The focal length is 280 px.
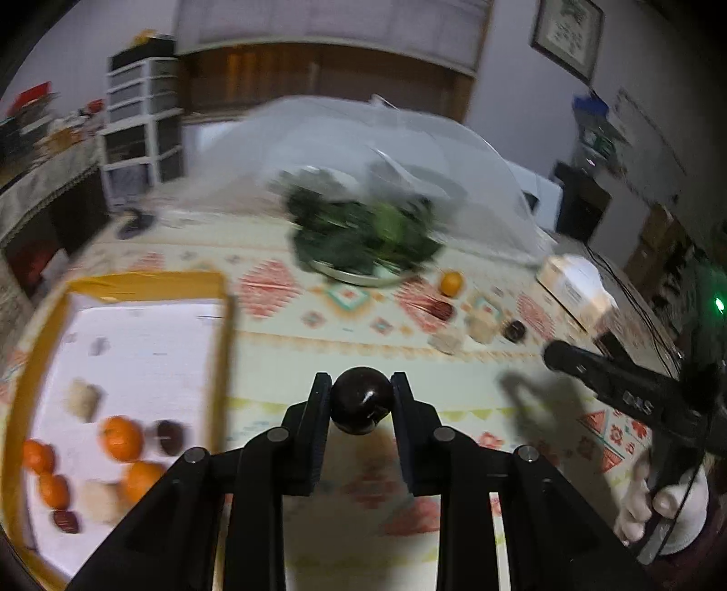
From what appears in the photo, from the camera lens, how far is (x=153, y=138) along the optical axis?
0.814m

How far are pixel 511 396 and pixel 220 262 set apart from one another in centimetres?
37.6

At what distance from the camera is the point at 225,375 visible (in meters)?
0.210

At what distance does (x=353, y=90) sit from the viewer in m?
1.088

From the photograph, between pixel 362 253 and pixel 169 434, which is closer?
pixel 169 434

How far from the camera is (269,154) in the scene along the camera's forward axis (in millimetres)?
425

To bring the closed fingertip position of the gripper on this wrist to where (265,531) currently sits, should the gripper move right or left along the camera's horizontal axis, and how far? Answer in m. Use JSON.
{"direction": "left", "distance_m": 0.019}

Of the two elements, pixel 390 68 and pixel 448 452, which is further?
pixel 390 68

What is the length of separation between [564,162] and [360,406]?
6.272 feet

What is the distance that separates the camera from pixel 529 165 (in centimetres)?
125.0

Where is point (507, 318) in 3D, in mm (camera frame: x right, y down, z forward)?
(197, 13, 340)

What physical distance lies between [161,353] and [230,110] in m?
1.486

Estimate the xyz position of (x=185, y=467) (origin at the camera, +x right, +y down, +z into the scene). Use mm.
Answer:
(-47, 42, 55)

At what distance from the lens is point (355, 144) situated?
472 mm

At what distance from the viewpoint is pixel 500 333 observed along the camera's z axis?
0.316 m

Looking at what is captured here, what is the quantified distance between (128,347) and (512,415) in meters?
0.388

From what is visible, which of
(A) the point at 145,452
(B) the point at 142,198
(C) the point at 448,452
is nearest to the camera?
(C) the point at 448,452

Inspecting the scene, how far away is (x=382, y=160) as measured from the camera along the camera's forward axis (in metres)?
0.489

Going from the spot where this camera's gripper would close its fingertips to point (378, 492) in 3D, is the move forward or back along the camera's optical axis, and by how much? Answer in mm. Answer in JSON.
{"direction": "forward", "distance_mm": 41}

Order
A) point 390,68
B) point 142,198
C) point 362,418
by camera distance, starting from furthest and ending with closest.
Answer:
point 390,68 > point 142,198 > point 362,418

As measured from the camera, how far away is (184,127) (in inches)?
40.11

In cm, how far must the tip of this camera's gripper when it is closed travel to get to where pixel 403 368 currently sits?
13.5

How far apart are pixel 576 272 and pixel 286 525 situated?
0.520 metres

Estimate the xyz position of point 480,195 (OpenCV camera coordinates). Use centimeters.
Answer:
(21.4, -20.3, 44.2)

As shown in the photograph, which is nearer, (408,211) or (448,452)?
(448,452)

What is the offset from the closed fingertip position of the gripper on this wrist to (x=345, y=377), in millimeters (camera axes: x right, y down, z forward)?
(-6, -7, -18)

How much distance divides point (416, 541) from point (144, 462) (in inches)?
7.71
